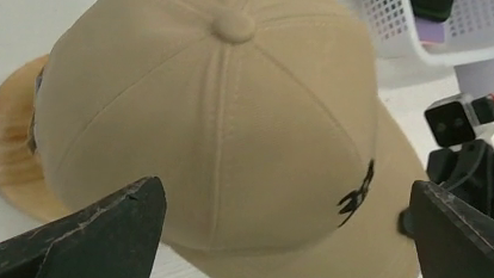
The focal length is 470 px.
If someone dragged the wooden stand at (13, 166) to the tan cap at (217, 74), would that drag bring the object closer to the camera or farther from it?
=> Closer
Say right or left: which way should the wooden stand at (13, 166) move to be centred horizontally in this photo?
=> Right
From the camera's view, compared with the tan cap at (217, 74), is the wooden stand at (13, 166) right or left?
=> Left
